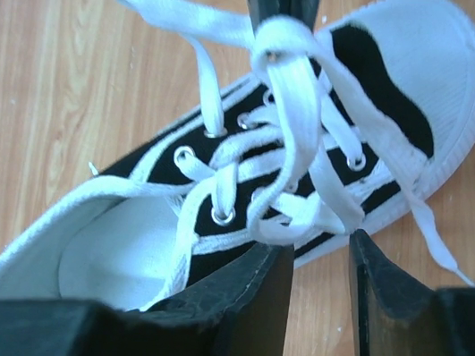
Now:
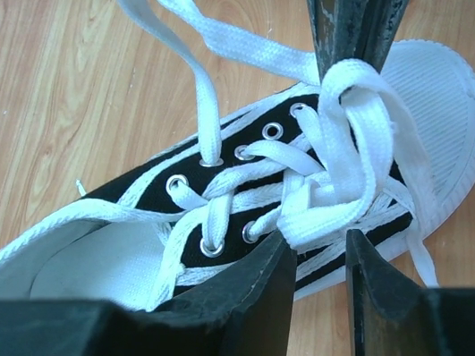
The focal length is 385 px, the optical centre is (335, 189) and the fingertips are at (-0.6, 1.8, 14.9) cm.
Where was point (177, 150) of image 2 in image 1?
[181, 123]
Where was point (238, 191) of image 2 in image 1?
[243, 159]
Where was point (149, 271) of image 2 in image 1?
[166, 243]
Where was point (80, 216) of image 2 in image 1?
[95, 194]
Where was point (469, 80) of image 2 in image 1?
[467, 32]
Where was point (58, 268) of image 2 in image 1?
[82, 245]
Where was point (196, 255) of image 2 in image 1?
[208, 224]
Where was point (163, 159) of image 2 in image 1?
[168, 133]
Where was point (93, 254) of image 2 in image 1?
[113, 229]
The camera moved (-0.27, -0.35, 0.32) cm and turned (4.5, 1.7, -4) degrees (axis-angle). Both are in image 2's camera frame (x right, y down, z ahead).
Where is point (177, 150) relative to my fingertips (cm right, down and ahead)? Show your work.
In image 1: (181, 123)
Lens distortion: small
Corrected for the turn = (181, 123) rotated by (-4.5, -1.7, 4) degrees = (173, 142)
Parallax in y = 142 − 150 = -8 px, too small to triangulate
Depth by eye ≈ 15.3 cm
Right of the camera = (x − centre x) × depth / focal length = (177 − 335) × 15.3 / 385 = -6.3 cm
Down from the camera = (y − centre y) × depth / focal length = (150 − 189) × 15.3 / 385 = -1.5 cm
Offset = (right, down, depth) − fingertips = (-6.3, -1.5, 15.3) − (-0.6, 1.8, 14.9) = (-5.7, -3.3, 0.4) cm
Would closing now pinch that exact spot? no
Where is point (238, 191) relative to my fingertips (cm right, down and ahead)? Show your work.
In image 1: (243, 159)
Lens distortion: small
Corrected for the turn = (243, 159) rotated by (-4.5, -1.7, 4) degrees = (232, 182)
Parallax in y = 182 − 191 = -9 px, too small to triangulate
Depth by eye ≈ 14.3 cm
Right of the camera = (x − centre x) × depth / focal length = (238 − 335) × 14.3 / 385 = -3.6 cm
Down from the camera = (y − centre y) × depth / focal length = (191 − 189) × 14.3 / 385 = 0.1 cm
Offset = (right, down, depth) − fingertips = (-3.6, 0.1, 14.3) − (-0.6, 1.8, 14.9) = (-3.0, -1.7, -0.6) cm
Would closing now pinch that exact spot? maybe
